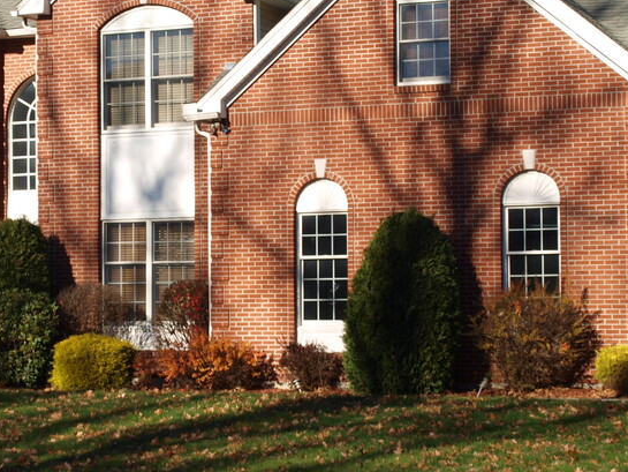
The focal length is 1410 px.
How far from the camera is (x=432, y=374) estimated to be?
21.3m

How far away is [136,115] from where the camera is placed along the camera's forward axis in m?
25.9

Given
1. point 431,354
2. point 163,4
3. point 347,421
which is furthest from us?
point 163,4

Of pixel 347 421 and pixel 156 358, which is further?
pixel 156 358

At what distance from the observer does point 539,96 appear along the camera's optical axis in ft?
72.1

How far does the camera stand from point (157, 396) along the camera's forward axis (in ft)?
66.7

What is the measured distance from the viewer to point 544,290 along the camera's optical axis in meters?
21.6

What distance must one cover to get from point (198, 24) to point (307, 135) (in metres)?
3.41

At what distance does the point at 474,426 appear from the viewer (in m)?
17.2

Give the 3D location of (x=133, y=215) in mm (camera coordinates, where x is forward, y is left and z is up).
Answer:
(25784, 3327, 383)

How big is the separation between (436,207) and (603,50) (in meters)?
3.50

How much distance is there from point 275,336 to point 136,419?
16.9 feet

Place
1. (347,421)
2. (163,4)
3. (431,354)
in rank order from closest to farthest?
(347,421) → (431,354) → (163,4)

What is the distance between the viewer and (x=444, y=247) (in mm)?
21610

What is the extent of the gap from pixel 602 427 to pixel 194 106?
983 cm

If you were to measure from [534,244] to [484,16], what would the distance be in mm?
3665

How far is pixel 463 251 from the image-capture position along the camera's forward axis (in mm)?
22386

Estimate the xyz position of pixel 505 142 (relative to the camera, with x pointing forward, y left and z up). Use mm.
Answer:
(22215, -2966, 1449)

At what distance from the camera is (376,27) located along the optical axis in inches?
907

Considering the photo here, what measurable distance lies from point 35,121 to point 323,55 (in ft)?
23.3

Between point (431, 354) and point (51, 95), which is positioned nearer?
point (431, 354)

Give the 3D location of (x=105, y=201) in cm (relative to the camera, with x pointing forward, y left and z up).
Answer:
(2599, 387, 64)

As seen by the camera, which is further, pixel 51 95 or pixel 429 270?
pixel 51 95
